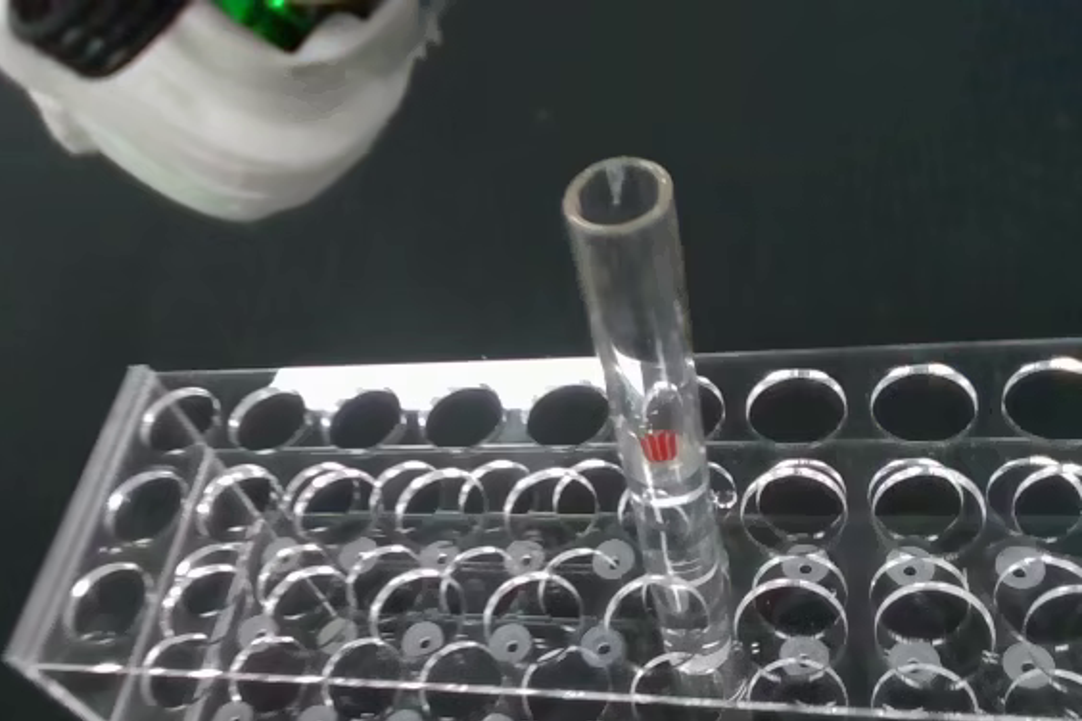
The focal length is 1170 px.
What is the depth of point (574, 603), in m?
0.26
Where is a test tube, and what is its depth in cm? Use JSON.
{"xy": [618, 209], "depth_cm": 17.4}
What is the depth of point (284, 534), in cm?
27.1
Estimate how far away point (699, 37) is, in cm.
42.0
